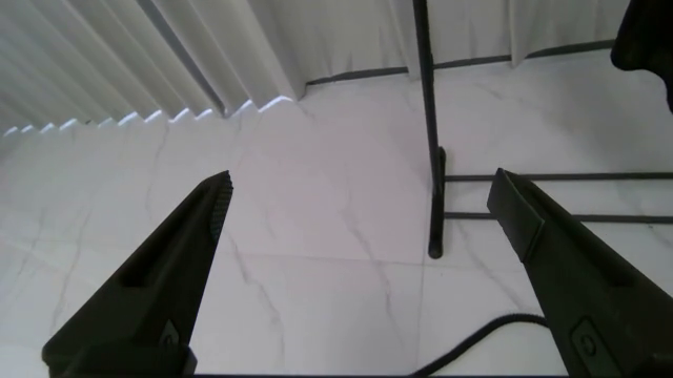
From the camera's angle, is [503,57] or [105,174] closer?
[503,57]

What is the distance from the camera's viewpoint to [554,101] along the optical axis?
121.6 centimetres

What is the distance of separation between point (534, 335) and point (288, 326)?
0.65 meters

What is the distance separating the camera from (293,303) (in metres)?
1.05

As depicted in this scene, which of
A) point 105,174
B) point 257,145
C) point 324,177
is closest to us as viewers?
point 324,177

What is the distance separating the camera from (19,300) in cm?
139.4

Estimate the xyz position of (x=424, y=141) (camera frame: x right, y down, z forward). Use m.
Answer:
(0.337, -0.183, 1.277)

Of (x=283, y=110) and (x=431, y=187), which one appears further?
(x=283, y=110)

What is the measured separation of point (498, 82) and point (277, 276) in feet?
3.69

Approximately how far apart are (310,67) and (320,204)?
740 mm

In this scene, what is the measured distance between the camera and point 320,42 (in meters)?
1.52

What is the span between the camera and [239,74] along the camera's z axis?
1.58m

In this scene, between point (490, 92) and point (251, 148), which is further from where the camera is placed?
point (251, 148)

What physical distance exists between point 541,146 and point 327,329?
0.90 m

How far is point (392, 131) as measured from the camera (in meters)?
1.35

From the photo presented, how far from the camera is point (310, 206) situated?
1253 mm

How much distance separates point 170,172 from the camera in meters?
1.61

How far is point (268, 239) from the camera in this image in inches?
48.08

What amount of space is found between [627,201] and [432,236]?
0.54m

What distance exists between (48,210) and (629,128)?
248.4 cm

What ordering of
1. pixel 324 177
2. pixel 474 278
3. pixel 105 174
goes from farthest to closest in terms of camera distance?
pixel 105 174, pixel 324 177, pixel 474 278

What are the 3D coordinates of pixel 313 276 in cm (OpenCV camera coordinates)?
(-6.3, 27.5, 108.4)

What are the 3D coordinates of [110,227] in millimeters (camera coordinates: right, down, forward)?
(-989, 166, 1505)
